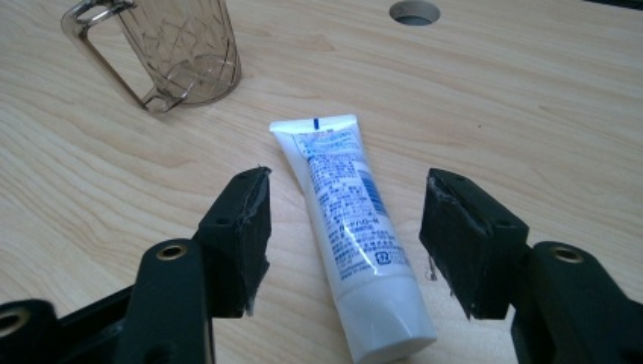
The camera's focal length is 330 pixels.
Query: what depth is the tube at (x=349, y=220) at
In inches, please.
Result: Estimated at 6.2 inches.
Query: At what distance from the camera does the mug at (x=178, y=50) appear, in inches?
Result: I'd estimate 8.7 inches.
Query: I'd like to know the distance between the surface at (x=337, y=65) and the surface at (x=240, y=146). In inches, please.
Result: Somewhere around 4.5 inches.
